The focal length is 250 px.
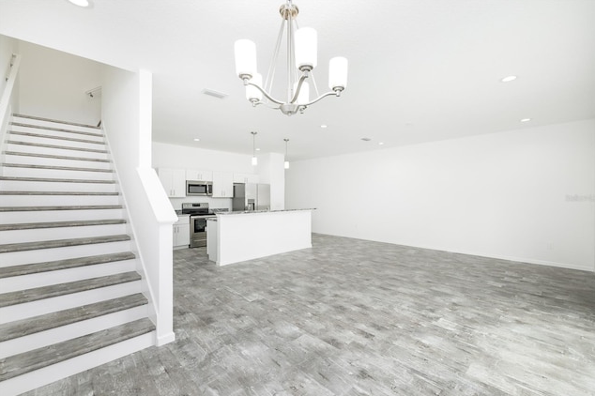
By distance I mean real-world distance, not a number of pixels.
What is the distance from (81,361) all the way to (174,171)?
17.4ft

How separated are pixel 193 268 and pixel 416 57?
4.69m

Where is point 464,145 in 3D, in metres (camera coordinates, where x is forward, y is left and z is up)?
(5.94, -3.97, 1.24)

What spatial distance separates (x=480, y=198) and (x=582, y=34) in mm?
4189

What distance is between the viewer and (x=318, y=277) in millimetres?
4259

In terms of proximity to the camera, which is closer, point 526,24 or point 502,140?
point 526,24

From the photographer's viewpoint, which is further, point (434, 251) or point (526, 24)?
point (434, 251)

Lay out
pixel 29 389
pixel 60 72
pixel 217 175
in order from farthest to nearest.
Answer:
1. pixel 217 175
2. pixel 60 72
3. pixel 29 389

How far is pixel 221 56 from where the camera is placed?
2581mm

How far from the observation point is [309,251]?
6.22 m

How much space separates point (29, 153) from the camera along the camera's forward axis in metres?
3.42

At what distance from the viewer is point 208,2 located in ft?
6.02

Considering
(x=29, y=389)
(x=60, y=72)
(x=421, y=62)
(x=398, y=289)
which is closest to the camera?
(x=29, y=389)

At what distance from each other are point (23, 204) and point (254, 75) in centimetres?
329

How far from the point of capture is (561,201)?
15.7ft

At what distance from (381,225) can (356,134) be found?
10.2 feet

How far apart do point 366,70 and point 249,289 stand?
327 cm

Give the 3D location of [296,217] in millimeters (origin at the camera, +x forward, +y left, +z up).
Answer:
(6441, 33, -501)

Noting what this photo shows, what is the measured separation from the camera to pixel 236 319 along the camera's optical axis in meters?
2.78

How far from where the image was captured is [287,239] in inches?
245

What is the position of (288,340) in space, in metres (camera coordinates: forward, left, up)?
(2.39, 0.08, -1.36)

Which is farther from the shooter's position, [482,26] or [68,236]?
[68,236]

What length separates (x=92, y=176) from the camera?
374 cm
